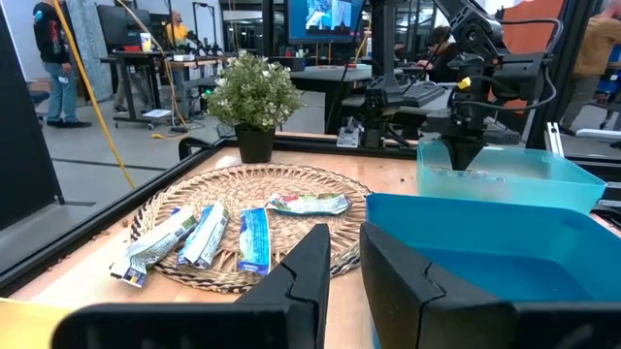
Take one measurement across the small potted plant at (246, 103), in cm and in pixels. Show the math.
Actual size ≈ 13.9 cm
Edge pixels: (217, 86), (281, 124)
Size in pixels = sqrt((281 - 217)^2 + (124 - 86)^2) = 74 px
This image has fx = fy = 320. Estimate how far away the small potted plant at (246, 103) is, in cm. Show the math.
Depth = focal length * actual size / size in pixels = 320 * 13.9 / 74 = 60.1 cm
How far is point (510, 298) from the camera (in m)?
0.325
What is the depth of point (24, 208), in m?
2.063
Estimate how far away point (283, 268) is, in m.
0.073
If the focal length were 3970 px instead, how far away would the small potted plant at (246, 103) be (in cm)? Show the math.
Depth = focal length * actual size / size in pixels = 3970 * 13.9 / 74 = 745.7 cm
